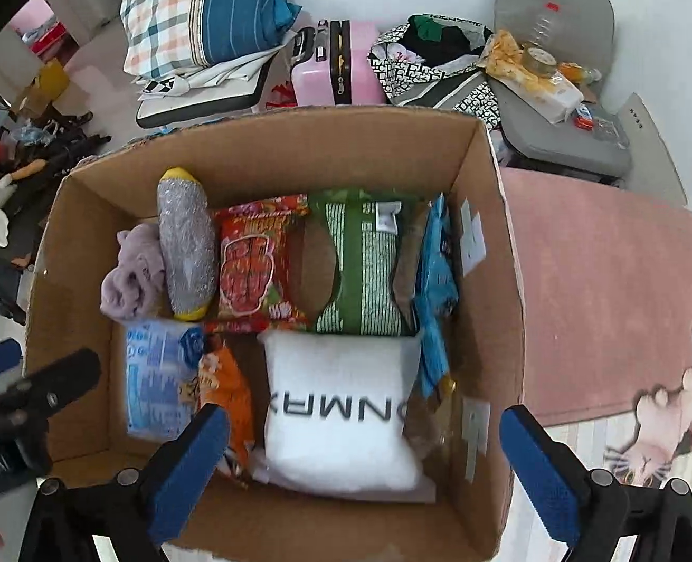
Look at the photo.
Query: What's the z-distance of the white pillow at pixel column 339, row 409 from the camera?
Result: approx. 6.7 in
Query: In this picture, how far from the camera is the blue milk-powder pouch at pixel column 434, row 282?
Result: approx. 8.8 in
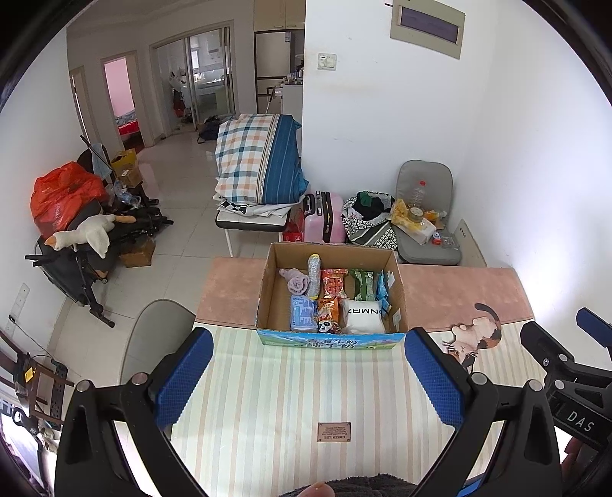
Query: What's the z-distance of the white pillow pack at pixel column 362, row 315 from the camera?
Result: approx. 21.0 in
Query: In this picture, how far from the camera is the cat-shaped mat at pixel column 474, row 338?
Result: approx. 21.5 in
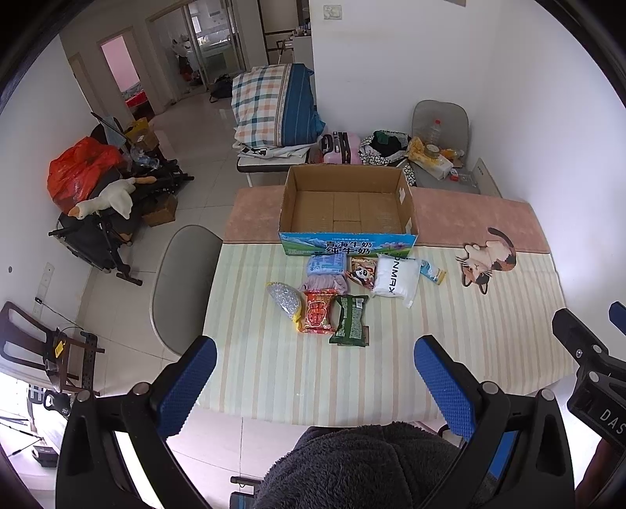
Query: What's the z-distance of the blue pack at pixel column 326, row 264 from the camera?
Result: approx. 22.9 in
Query: In this picture, how far from the camera is the cardboard box at pixel column 348, row 207?
Result: approx. 27.8 in
